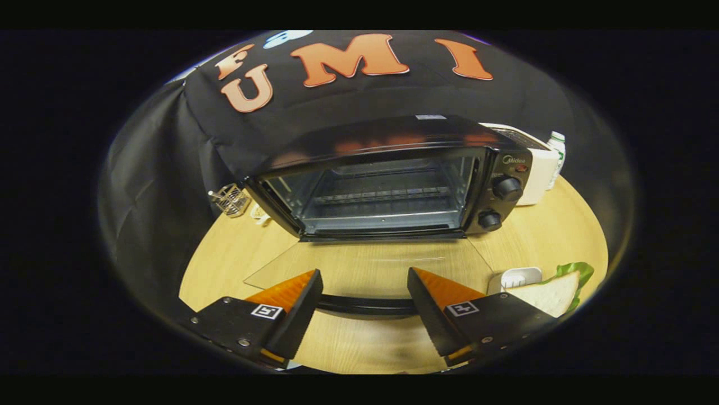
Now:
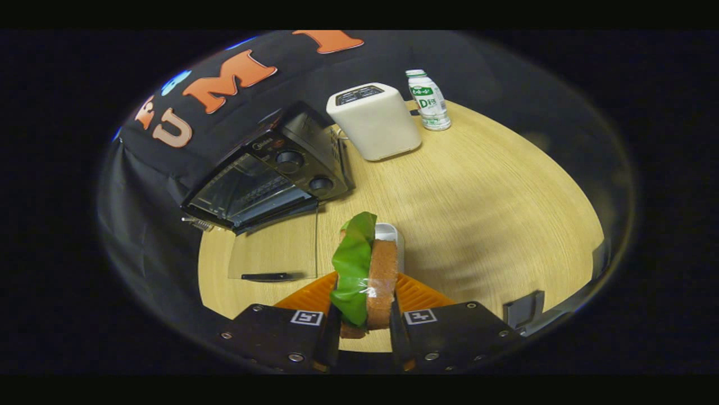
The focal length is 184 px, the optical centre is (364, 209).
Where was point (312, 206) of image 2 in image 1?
[456, 240]
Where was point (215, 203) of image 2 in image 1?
[294, 193]
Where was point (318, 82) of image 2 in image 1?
[436, 101]
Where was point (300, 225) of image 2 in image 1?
[426, 257]
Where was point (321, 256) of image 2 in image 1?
hidden
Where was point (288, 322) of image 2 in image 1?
on the gripper
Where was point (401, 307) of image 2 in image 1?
on the gripper
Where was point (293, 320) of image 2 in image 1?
on the gripper
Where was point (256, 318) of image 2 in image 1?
on the gripper
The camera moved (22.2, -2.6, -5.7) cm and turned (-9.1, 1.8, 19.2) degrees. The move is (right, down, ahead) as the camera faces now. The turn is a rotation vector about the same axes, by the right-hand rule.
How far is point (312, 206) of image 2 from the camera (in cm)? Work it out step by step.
Match in image 1: (456, 240)
Lens distortion: too large to triangulate
Depth ≈ 31.1 cm
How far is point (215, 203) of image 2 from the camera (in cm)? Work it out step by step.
Match in image 1: (294, 193)
Lens distortion: too large to triangulate
Depth ≈ 35.3 cm
